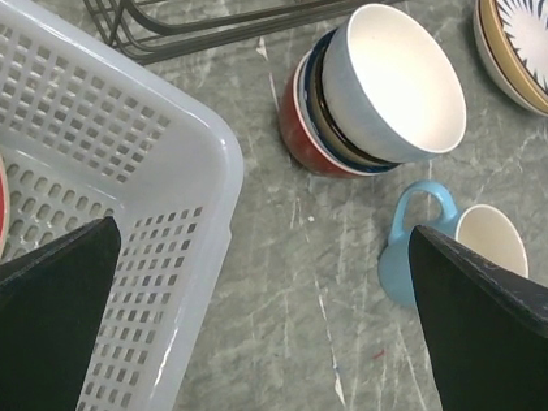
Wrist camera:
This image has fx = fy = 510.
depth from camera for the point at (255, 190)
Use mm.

421

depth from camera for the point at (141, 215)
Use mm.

345

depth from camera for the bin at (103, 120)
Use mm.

304

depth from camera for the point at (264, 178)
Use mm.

428

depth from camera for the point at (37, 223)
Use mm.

328

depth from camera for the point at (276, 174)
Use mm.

435

